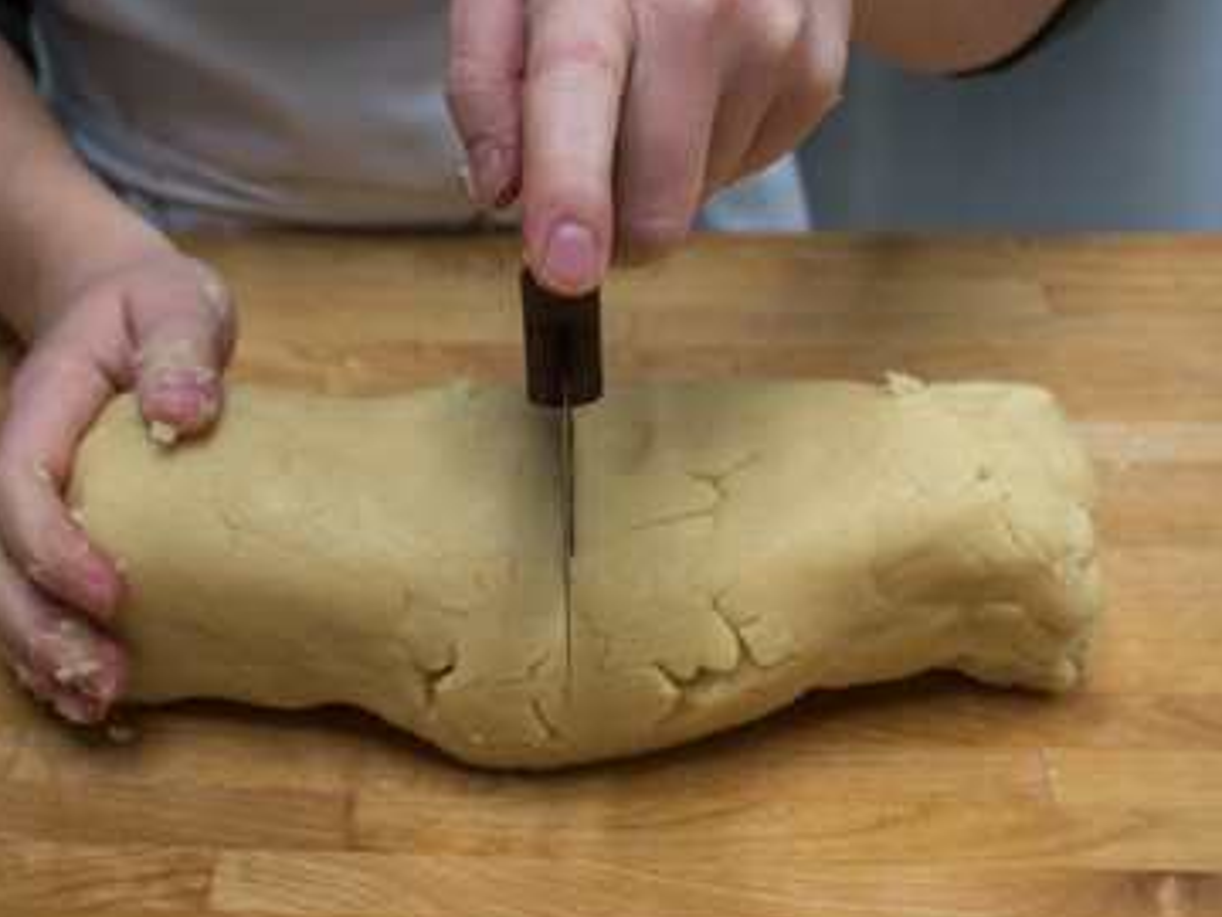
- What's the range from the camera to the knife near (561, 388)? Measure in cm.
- 51 centimetres
